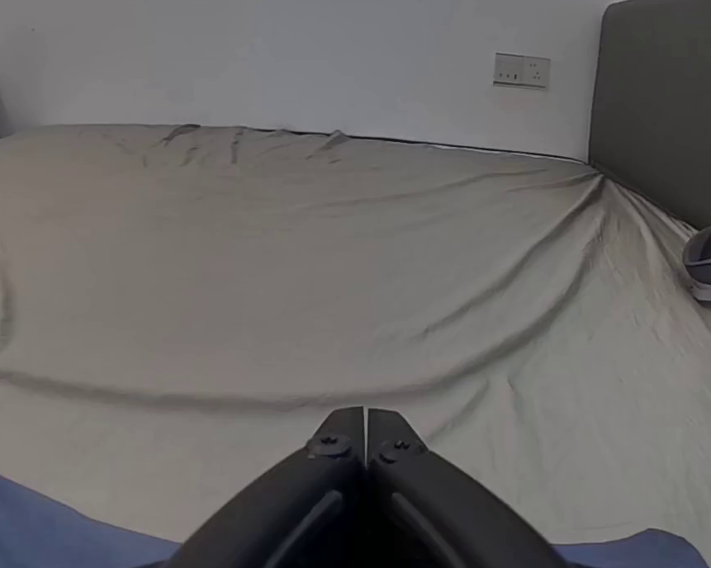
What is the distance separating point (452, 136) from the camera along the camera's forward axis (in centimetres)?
139.2

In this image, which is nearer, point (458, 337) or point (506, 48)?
point (458, 337)

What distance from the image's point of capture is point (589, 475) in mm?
311

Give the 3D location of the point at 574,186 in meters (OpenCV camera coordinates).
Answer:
(0.523, -0.220, 1.022)

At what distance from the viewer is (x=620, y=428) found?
35.1cm

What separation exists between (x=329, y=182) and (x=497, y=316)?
1.771 feet

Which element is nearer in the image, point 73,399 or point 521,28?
point 73,399

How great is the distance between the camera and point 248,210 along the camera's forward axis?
0.778 metres

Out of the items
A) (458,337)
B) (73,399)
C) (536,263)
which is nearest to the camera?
(73,399)

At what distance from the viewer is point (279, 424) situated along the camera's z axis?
36.2 centimetres

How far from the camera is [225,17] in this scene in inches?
50.21

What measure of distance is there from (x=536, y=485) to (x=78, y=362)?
0.408 metres

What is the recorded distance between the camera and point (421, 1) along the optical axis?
1206mm

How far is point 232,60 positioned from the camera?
52.66 inches

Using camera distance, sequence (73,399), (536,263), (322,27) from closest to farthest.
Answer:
(73,399) → (536,263) → (322,27)

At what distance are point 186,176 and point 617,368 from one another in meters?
0.881

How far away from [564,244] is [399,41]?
35.71 inches

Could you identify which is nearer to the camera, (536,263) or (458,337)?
(458,337)

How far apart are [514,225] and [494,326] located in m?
0.338

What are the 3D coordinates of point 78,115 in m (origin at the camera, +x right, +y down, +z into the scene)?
(-1.035, -0.586, 1.461)

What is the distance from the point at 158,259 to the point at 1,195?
1.767 feet

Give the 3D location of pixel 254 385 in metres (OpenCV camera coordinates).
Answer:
(-0.087, 0.090, 0.399)

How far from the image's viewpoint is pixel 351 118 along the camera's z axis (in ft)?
4.580
